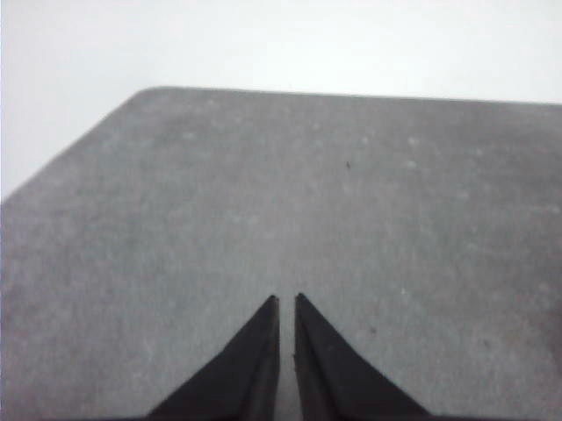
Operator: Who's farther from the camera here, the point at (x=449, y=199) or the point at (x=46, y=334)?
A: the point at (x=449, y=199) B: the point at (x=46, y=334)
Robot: A
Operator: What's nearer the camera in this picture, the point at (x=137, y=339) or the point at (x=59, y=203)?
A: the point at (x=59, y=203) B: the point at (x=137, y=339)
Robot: B
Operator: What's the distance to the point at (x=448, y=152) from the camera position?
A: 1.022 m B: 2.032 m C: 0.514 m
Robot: C
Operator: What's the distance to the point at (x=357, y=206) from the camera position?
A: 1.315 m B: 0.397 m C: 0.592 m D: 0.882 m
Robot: B
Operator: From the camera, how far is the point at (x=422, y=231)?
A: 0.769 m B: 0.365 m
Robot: B
